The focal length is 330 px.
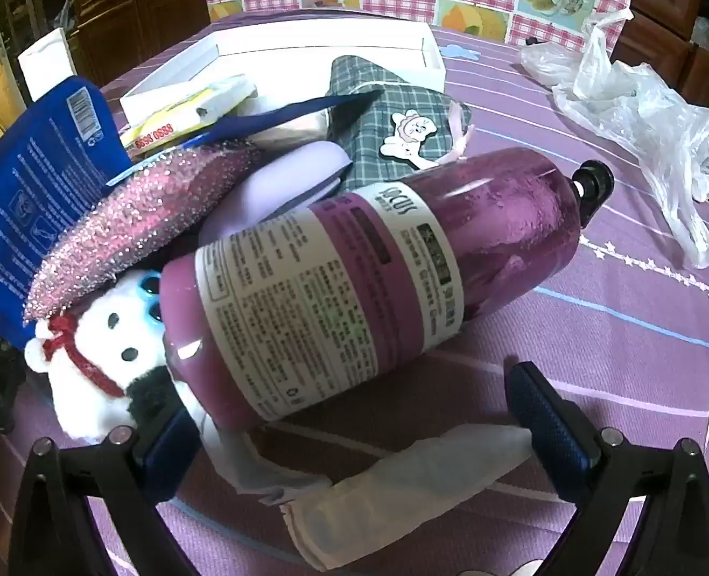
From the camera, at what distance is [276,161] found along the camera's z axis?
110 mm

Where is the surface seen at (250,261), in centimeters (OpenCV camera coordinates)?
(-2.5, -0.6, 7.5)

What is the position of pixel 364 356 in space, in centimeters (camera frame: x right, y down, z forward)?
(0.2, 1.7, 8.1)

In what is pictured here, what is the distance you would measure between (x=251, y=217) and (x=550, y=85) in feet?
1.114

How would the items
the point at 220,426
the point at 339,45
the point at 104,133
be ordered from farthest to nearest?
1. the point at 339,45
2. the point at 104,133
3. the point at 220,426

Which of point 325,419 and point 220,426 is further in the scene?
point 325,419

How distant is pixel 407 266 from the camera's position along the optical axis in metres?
0.078

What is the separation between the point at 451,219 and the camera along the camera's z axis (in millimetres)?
83

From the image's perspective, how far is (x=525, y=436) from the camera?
0.284ft

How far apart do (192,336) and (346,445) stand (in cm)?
6.3

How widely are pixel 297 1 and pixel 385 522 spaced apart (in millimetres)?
692

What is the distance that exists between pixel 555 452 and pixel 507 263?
5.7 cm

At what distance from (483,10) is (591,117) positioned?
0.328m

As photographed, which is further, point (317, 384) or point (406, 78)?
point (406, 78)

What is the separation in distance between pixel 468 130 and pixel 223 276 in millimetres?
128

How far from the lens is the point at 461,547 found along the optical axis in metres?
0.080

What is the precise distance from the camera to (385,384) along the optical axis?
4.46 inches

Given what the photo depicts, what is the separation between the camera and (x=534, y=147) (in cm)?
19.7

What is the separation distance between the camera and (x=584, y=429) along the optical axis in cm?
6.5

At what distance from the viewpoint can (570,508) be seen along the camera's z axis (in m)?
0.081

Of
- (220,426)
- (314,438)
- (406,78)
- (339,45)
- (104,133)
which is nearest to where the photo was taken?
(220,426)

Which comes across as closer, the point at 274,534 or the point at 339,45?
the point at 274,534

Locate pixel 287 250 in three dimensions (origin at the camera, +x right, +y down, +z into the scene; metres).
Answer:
(-0.016, -0.009, 0.077)
